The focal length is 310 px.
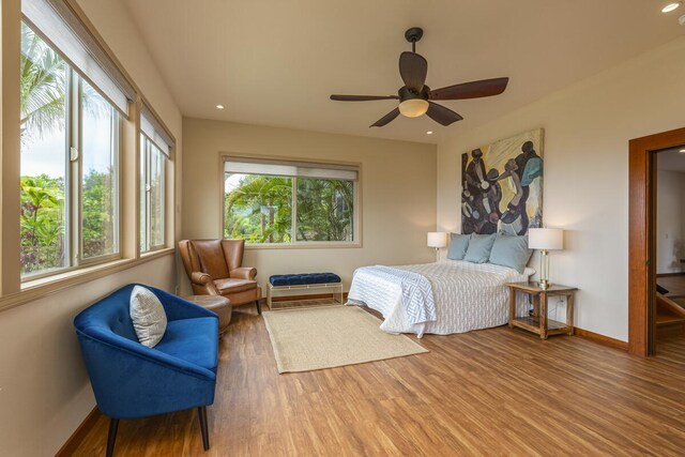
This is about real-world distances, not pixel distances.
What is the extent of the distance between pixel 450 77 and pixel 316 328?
318cm

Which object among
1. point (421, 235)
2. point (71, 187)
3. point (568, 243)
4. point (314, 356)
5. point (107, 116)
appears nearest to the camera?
point (71, 187)

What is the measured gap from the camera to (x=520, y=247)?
405 centimetres

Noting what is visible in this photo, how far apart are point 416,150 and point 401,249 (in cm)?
191

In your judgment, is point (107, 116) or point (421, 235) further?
point (421, 235)

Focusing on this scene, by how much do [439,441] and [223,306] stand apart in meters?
2.28

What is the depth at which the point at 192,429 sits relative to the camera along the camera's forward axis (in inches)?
74.2

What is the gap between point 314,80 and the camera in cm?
350

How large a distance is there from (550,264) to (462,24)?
2.96 metres

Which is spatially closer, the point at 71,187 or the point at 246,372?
the point at 71,187

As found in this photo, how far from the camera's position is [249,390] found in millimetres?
2320

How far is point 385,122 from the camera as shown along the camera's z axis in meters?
3.42

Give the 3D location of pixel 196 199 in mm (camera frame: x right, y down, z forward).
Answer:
(-2207, -437, 4754)

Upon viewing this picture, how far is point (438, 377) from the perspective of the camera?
2.52 metres

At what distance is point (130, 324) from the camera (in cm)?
196

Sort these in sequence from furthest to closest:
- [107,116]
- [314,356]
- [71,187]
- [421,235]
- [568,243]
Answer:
[421,235] > [568,243] > [314,356] > [107,116] > [71,187]

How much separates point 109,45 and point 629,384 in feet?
14.6

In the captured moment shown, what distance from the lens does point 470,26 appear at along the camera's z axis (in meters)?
2.57

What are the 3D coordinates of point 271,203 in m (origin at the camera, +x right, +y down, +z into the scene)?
(-1.18, -0.41, 5.20)

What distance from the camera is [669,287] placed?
5480 mm

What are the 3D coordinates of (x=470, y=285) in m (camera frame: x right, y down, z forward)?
(1.47, 0.65, 3.63)

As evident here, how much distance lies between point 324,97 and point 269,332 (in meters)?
2.91

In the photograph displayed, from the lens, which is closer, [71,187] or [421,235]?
[71,187]
